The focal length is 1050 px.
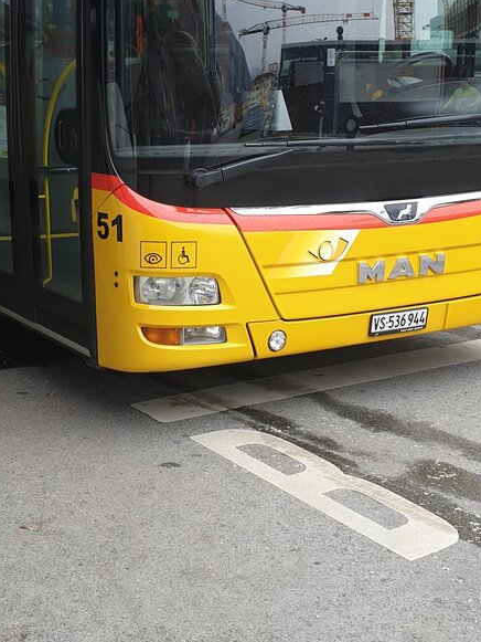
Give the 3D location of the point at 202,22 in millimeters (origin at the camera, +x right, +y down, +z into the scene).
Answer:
(-165, -1284, 4507)

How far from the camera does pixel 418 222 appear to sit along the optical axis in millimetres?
5273

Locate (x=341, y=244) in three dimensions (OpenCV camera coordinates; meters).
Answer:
(0.48, -0.36, 5.05)

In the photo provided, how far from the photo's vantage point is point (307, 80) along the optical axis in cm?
481

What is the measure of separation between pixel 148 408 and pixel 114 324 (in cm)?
85

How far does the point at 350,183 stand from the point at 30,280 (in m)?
1.80

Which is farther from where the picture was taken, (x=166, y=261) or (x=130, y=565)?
(x=166, y=261)

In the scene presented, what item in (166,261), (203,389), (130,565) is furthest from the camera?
(203,389)

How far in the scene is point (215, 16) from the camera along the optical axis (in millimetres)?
4526

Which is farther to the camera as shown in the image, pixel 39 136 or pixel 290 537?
pixel 39 136

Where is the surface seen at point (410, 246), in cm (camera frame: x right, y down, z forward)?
(85, -37, 530)

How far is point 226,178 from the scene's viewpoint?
15.3 feet

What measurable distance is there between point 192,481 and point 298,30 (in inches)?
81.2

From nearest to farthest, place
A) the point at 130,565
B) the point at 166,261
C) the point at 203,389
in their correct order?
the point at 130,565
the point at 166,261
the point at 203,389

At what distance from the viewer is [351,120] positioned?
499 cm

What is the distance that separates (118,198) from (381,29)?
1495mm

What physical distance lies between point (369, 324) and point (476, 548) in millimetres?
1560

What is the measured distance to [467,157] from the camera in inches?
214

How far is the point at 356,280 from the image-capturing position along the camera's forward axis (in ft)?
16.9

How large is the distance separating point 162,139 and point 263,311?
930 millimetres

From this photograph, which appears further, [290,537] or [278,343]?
[278,343]

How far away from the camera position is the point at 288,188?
4.87 meters

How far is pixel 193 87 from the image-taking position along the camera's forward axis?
4540 millimetres
